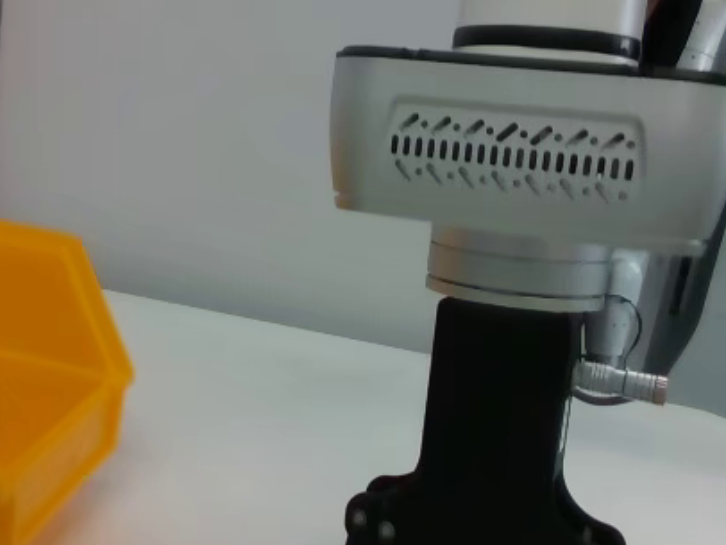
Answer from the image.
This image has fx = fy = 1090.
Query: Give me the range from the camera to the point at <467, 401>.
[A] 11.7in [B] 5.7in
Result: A
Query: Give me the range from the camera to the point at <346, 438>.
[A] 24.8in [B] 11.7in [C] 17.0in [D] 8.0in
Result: A
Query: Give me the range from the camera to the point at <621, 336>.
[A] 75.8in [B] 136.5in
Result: A
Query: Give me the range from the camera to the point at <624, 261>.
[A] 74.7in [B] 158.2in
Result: A
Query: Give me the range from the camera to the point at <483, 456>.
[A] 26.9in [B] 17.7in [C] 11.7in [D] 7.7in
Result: C
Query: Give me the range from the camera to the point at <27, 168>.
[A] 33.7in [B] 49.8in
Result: A
